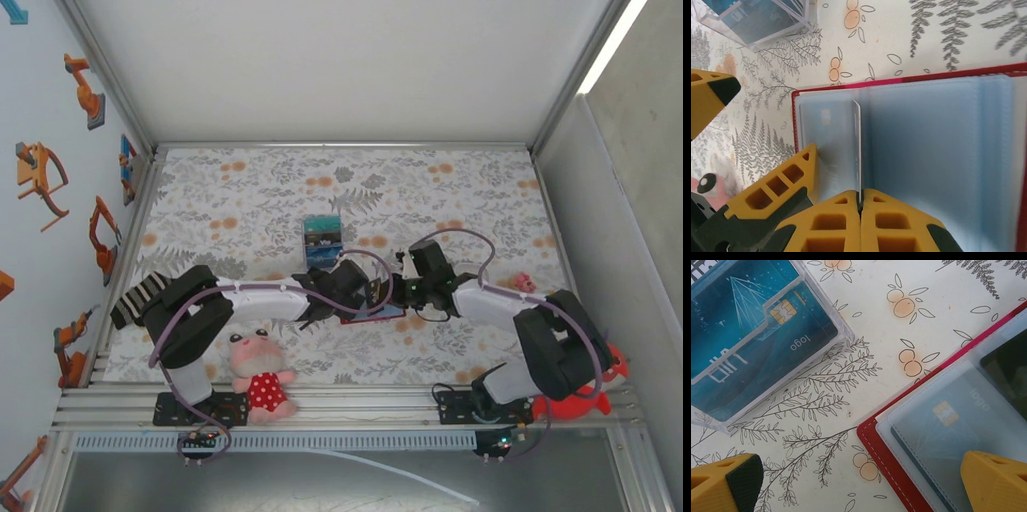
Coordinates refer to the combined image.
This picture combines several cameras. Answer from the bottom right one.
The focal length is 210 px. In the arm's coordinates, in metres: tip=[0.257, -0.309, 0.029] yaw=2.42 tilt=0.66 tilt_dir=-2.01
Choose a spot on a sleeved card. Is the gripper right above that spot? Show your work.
Sleeved card: at (946, 417)
Going straight down, the gripper lands at: (868, 456)
Error right in the image ≈ 0.040 m
Error up in the image ≈ 0.020 m
Image right, in the arm's axes = (cos(yaw), sin(yaw)) = (cos(2.42), sin(2.42)) = (-0.751, 0.661)
Image up, in the arm's axes = (-sin(yaw), cos(yaw)) = (-0.661, -0.751)
Move = error right · image right + error up · image up = 0.040 · (-0.751, 0.661) + 0.020 · (-0.661, -0.751) = (-0.043, 0.011) m
Target = tip + move = (0.257, -0.309) + (-0.043, 0.011) = (0.214, -0.298) m
Distance to move = √((-0.043)² + 0.011²) = 0.044 m
Lined up (within 0.02 m)? 0.044 ≥ 0.02, so no
